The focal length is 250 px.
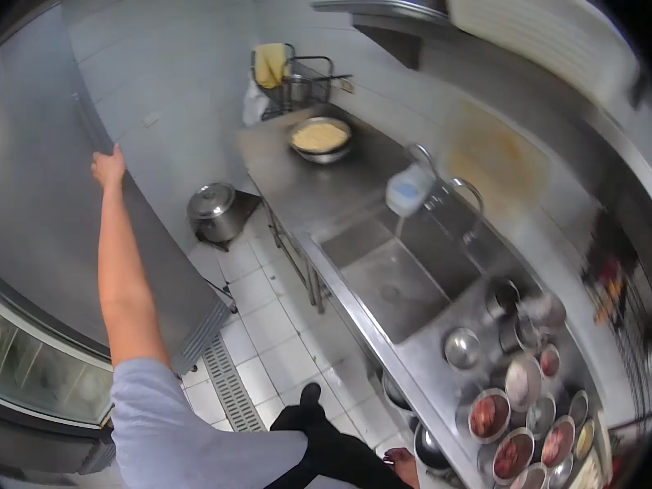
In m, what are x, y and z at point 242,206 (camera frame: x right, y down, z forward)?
(-0.646, -0.303, 1.849)

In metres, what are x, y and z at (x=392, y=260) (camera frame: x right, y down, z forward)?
(0.324, 0.078, 1.190)

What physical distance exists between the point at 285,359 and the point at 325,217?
88.9 cm

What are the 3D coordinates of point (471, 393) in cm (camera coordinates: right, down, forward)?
(45.9, 44.5, 56.8)

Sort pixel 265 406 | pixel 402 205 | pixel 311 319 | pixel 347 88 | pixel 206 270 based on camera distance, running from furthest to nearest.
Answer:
pixel 206 270 → pixel 311 319 → pixel 265 406 → pixel 347 88 → pixel 402 205

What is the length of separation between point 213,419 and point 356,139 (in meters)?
1.75

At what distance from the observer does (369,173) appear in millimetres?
1243

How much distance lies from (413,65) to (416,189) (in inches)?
18.88

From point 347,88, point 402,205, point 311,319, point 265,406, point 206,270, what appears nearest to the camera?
point 402,205

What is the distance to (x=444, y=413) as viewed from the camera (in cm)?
54.2

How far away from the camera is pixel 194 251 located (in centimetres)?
180.1

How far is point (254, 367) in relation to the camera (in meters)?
1.32

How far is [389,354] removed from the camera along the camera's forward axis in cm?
67.4

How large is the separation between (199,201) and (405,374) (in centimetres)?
169.2

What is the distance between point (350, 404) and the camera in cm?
119.2

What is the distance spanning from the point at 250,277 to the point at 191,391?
0.91 metres

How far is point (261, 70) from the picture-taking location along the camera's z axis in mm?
1141

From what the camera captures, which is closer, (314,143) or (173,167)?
(314,143)

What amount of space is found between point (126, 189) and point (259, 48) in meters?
1.13

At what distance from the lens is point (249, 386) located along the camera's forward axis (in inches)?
48.77

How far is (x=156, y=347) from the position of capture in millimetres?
235

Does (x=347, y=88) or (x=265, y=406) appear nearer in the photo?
(x=347, y=88)
